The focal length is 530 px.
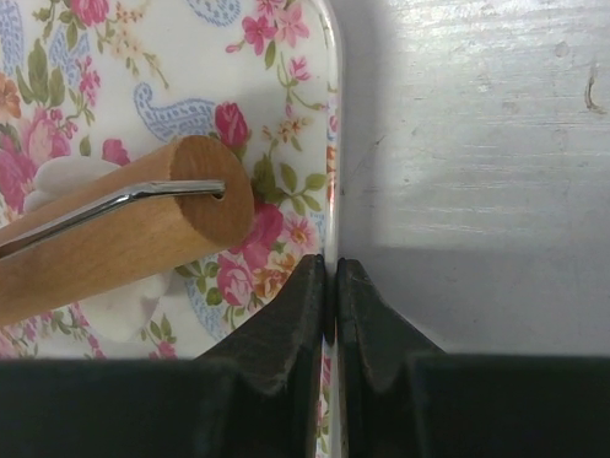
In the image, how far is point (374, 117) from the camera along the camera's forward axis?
131mm

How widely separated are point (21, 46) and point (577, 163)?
0.186 meters

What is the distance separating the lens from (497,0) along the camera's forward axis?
0.351 ft

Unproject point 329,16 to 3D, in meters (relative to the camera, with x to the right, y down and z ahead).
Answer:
(0.006, -0.050, 0.122)

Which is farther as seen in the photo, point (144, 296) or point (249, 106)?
point (144, 296)

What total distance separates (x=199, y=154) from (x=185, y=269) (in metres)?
0.055

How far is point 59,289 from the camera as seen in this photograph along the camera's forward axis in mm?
159

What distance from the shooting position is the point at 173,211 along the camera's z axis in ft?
0.440

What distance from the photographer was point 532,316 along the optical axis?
0.125 m

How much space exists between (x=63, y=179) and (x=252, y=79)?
3.26 inches

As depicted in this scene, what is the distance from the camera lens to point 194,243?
140 mm

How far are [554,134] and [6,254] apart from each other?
0.492 ft

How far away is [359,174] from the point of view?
139mm

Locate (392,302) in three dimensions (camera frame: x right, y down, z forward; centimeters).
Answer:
(2.4, 2.0, 14.6)

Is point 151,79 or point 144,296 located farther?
point 144,296

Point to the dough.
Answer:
(58, 182)

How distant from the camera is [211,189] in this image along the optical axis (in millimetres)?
140

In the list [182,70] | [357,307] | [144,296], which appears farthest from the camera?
[144,296]
